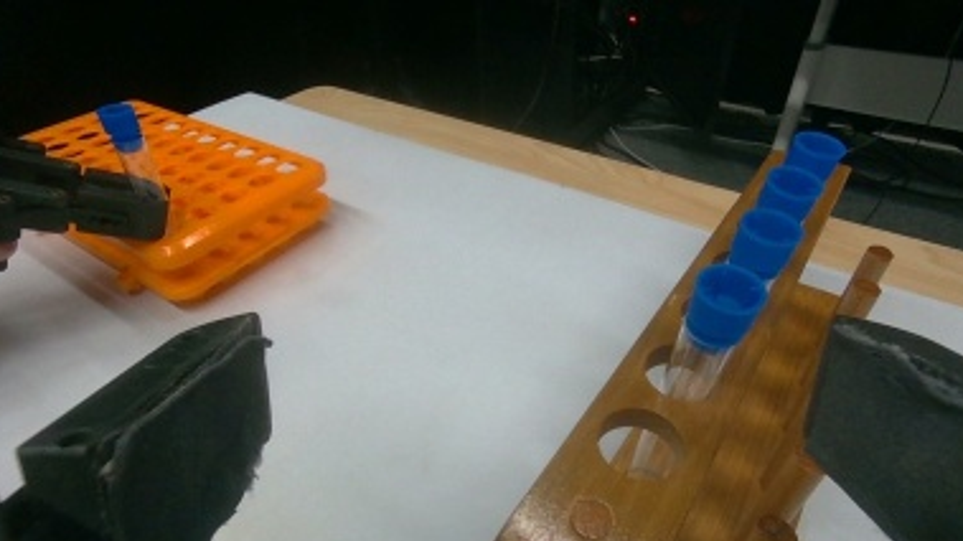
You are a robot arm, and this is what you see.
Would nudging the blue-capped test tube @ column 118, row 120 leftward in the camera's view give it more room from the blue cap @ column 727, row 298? Yes.
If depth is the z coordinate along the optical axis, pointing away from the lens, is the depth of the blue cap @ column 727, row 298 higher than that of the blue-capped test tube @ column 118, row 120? No.
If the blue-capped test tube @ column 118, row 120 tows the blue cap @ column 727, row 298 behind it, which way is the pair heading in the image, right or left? Left.
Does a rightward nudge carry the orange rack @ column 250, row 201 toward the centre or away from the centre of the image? Toward the centre.
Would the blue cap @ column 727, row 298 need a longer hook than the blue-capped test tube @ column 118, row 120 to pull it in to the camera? No.
